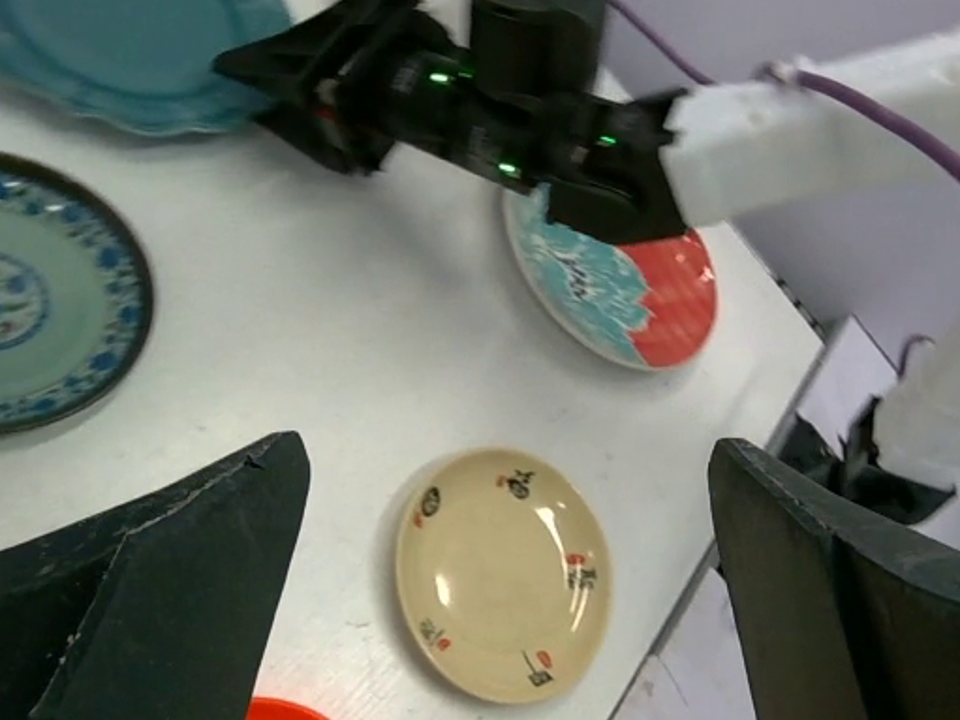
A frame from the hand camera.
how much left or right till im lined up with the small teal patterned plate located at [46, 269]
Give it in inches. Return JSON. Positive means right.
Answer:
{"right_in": -10}
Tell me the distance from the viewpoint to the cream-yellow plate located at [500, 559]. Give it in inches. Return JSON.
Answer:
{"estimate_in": 18}
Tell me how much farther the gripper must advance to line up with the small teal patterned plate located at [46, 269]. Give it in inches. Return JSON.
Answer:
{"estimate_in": 8}
